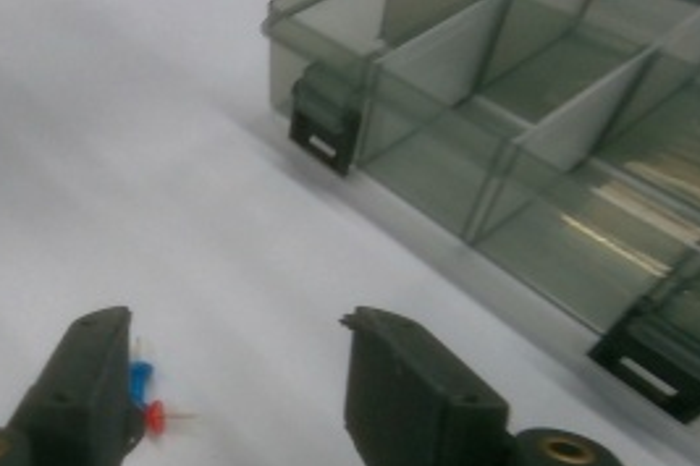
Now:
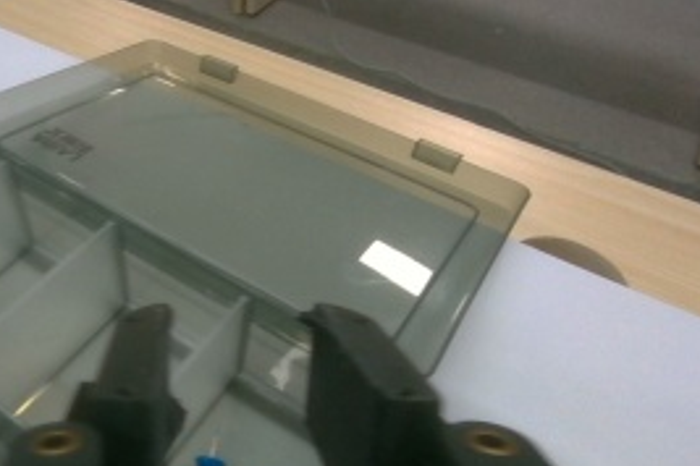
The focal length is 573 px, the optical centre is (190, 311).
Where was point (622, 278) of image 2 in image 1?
out of view
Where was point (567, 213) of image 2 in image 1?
out of view
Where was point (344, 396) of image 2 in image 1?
on the gripper
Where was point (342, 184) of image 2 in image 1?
out of view
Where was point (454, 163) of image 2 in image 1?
out of view
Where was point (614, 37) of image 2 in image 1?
out of view
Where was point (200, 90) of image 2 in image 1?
out of view
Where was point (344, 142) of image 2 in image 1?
out of view
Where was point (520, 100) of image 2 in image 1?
out of view
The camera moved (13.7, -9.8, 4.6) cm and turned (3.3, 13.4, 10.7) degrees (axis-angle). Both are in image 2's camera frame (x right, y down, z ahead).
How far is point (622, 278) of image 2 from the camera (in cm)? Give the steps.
In image 1: out of view, so can't triangulate
Depth by eye ≈ 24.1 cm
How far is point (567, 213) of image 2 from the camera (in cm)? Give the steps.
In image 1: out of view, so can't triangulate
Depth by eye ≈ 26.4 cm
